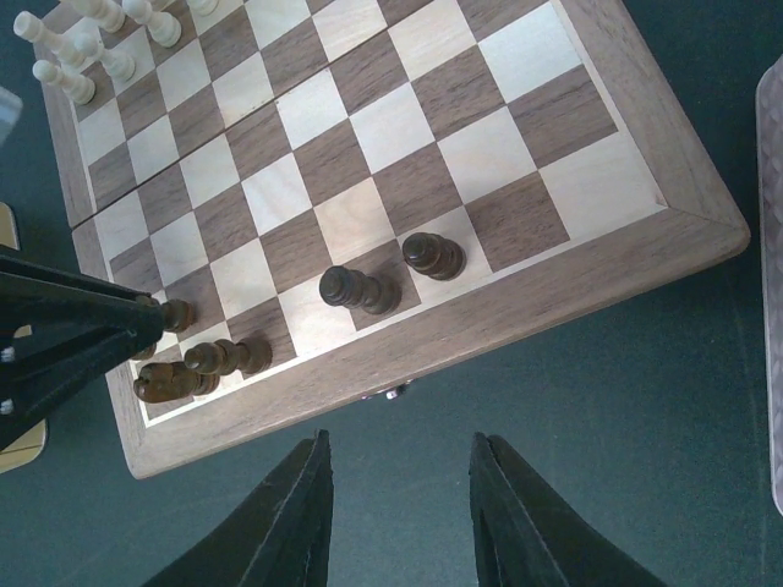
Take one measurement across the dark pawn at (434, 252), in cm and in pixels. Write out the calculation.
Real size ≈ 1.3 cm
Opposite edges: (425, 274), (441, 237)
Size in the image = √((441 − 425)² + (274 − 237)²) = 40 px
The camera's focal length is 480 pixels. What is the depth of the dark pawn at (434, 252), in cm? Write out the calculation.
Depth = focal length × real size ÷ size in the image = 480 × 1.3 ÷ 40 = 15.6 cm
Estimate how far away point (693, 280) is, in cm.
18.1
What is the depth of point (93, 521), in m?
0.278
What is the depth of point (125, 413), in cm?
24.5
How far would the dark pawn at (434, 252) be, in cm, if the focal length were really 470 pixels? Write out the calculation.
Depth = focal length × real size ÷ size in the image = 470 × 1.3 ÷ 40 = 15.3 cm
